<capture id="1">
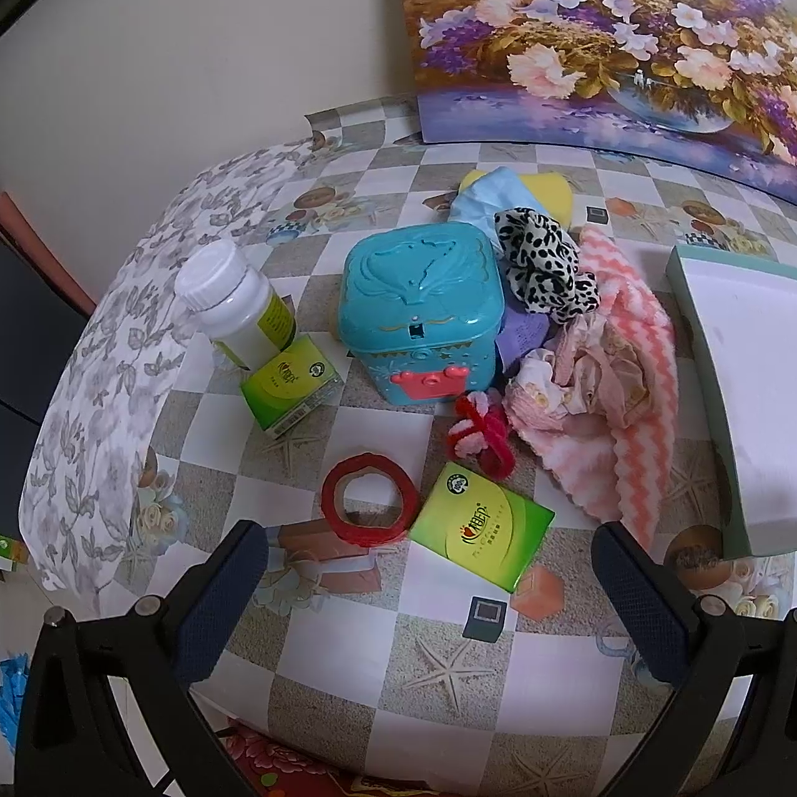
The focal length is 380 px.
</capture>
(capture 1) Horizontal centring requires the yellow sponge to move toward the left.
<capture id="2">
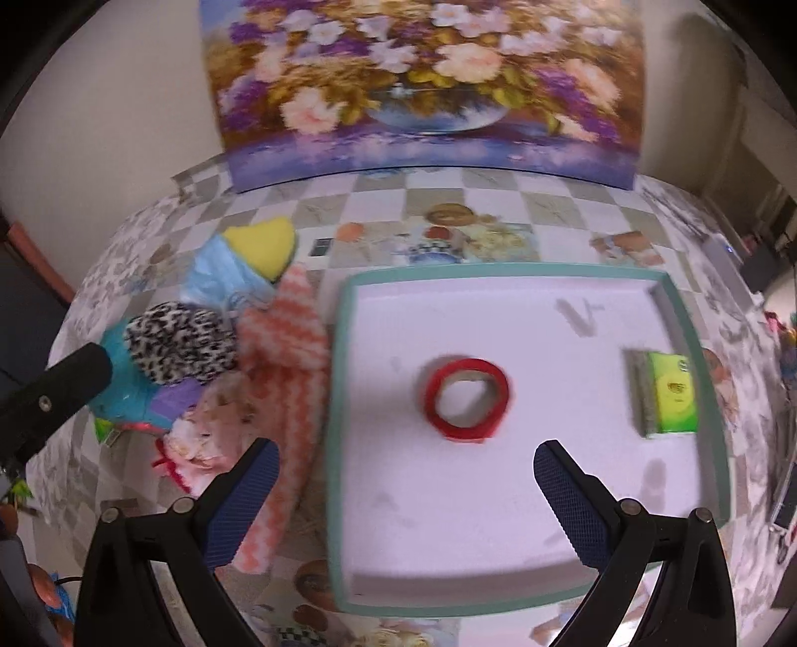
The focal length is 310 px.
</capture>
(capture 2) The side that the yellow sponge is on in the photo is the left.
